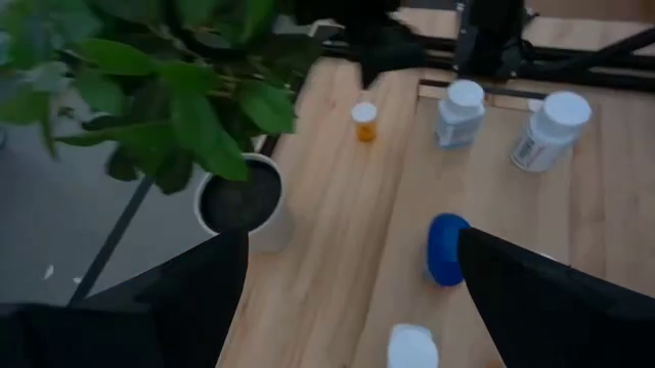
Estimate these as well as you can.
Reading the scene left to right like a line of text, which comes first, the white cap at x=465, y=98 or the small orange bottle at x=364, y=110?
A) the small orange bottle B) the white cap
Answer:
A
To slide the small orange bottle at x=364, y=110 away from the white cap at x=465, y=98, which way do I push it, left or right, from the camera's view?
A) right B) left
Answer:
B
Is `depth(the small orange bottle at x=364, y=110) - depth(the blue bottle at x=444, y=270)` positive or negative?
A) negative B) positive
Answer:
B
